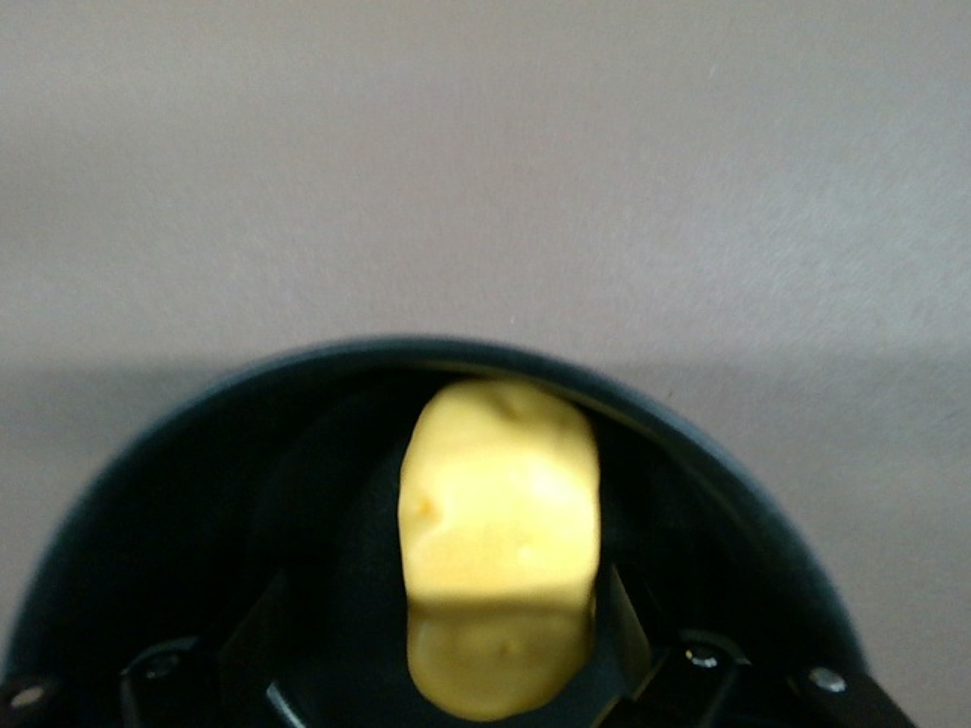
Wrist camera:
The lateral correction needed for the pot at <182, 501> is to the left.
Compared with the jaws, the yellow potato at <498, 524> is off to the right.
